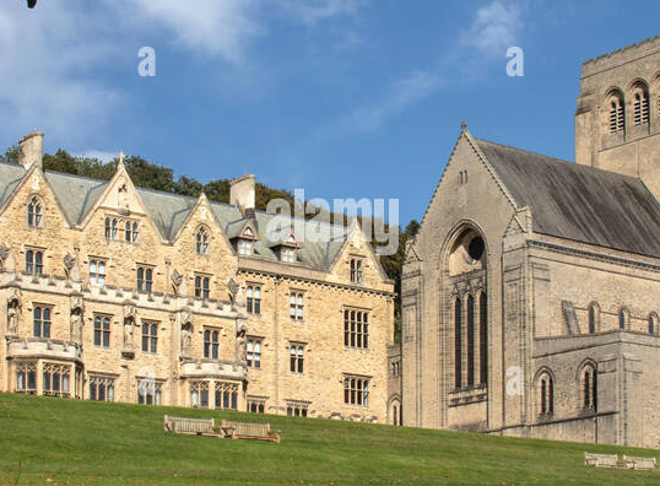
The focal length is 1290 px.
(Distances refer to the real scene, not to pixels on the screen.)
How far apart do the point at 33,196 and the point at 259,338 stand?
47.5ft

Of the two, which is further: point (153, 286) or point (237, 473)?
point (153, 286)

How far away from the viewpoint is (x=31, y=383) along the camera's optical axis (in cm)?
6052

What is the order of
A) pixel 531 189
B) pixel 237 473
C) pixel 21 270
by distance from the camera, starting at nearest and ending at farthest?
pixel 237 473 < pixel 21 270 < pixel 531 189

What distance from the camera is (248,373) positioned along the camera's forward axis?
68.0m

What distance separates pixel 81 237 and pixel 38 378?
7541 mm

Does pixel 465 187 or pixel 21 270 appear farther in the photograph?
pixel 465 187

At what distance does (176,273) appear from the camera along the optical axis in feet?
219

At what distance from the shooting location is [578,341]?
6561cm

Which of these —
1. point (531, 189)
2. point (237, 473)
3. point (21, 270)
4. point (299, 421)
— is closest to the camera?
point (237, 473)

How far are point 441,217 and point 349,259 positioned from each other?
586 cm

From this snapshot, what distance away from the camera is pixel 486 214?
7156cm

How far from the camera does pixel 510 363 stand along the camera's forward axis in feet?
224

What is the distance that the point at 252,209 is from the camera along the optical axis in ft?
243

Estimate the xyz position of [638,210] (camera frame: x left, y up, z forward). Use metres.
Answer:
(-18.92, 1.98, 79.24)

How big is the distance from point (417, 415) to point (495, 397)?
5984 millimetres

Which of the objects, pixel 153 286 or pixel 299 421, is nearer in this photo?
pixel 299 421

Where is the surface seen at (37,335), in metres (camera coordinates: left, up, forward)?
(13.99, -4.44, 61.67)

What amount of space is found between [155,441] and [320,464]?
4.59 m

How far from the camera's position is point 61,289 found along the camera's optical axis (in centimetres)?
6208

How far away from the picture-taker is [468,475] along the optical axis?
33645 millimetres

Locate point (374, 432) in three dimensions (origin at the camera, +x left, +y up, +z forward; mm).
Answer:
(-1467, -6213, 42149)

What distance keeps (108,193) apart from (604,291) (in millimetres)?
27463
